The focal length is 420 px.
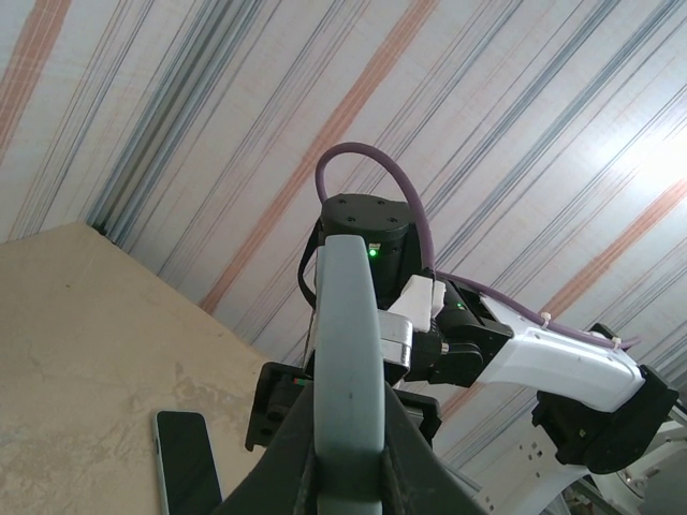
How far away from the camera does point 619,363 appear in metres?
0.38

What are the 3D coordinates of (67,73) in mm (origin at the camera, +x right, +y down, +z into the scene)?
(-332, -221, 504)

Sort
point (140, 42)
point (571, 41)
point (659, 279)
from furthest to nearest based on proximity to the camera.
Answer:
point (659, 279)
point (571, 41)
point (140, 42)

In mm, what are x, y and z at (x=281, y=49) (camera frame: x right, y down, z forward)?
(-98, -348, 707)

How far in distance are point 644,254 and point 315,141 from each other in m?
0.62

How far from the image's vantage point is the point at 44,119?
1.719 ft

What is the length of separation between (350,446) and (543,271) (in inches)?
31.12

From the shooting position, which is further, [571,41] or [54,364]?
[571,41]

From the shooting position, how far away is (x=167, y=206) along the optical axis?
81.0 cm

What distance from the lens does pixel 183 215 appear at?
812mm

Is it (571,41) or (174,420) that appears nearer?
(174,420)

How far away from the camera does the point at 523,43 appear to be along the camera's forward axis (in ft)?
2.18

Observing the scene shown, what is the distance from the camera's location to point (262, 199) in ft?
2.58

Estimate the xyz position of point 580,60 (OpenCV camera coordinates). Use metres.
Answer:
(0.385, -0.310, 0.661)

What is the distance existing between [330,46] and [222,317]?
555mm

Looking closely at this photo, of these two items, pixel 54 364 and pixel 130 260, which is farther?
pixel 130 260

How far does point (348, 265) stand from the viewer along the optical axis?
97 mm

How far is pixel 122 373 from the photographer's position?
22.46 inches

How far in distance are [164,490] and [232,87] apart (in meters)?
0.62

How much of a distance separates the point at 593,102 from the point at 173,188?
2.467 feet

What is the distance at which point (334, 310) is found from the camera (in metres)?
0.09

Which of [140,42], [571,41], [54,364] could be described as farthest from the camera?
[571,41]

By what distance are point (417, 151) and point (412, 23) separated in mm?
205
